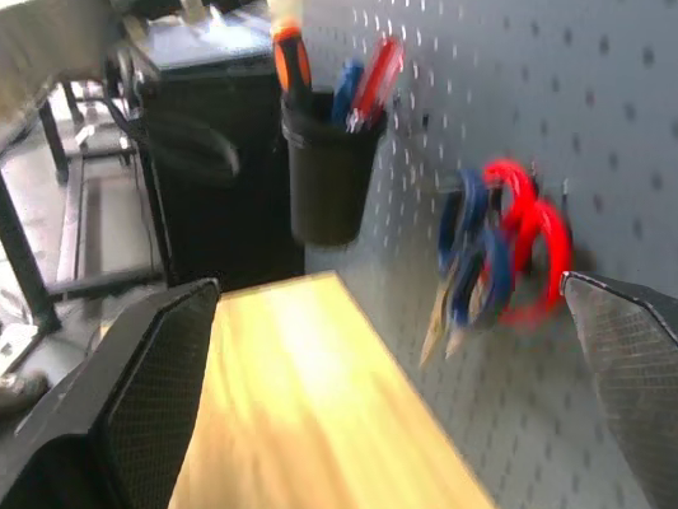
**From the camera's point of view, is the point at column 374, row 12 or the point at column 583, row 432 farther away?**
point at column 374, row 12

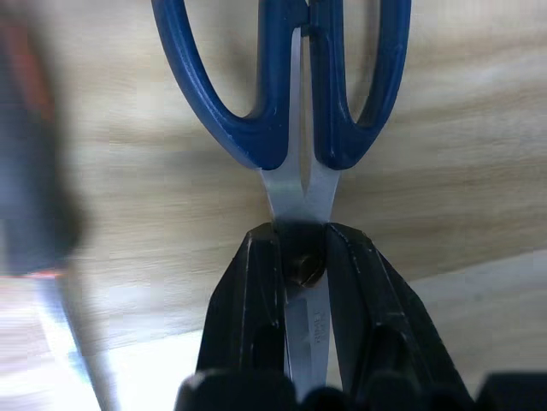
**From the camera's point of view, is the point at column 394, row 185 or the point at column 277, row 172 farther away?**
point at column 394, row 185

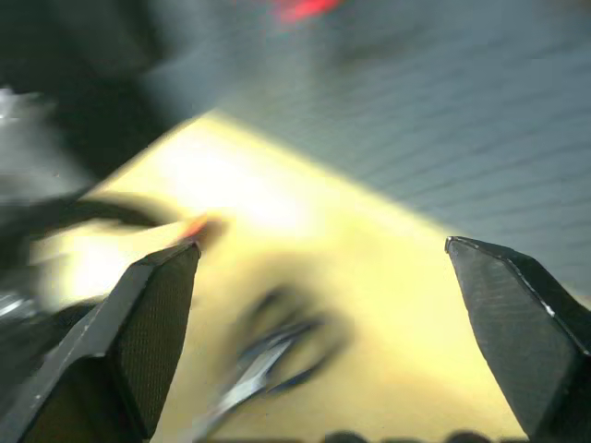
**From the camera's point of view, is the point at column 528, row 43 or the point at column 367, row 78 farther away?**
point at column 367, row 78

